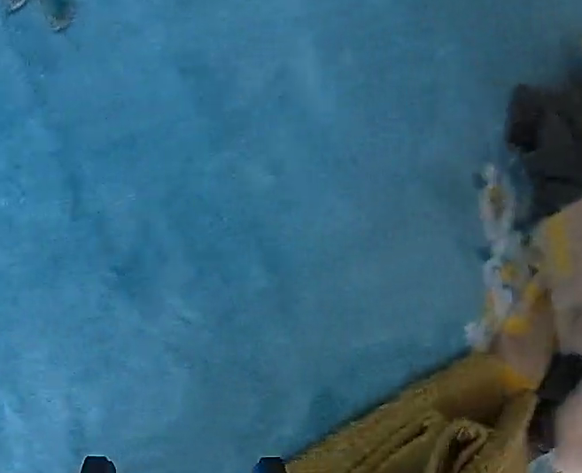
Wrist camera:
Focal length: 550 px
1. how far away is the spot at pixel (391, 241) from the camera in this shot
13.2 in, roughly.
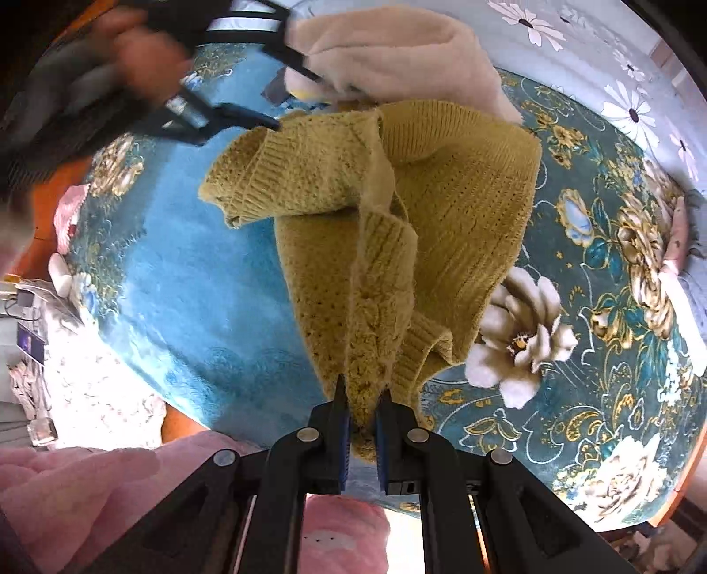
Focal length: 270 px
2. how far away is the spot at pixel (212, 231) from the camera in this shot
14.4 in, roughly.
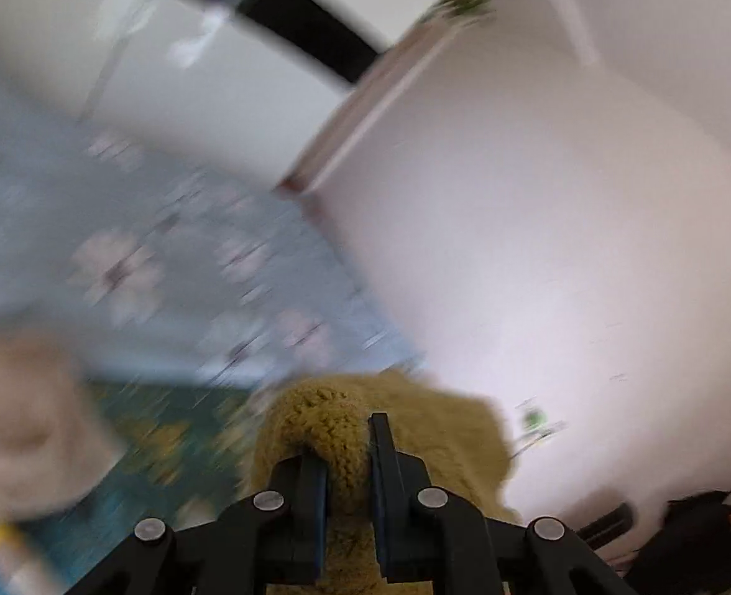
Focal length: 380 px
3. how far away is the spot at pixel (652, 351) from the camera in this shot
65.4 in, roughly.
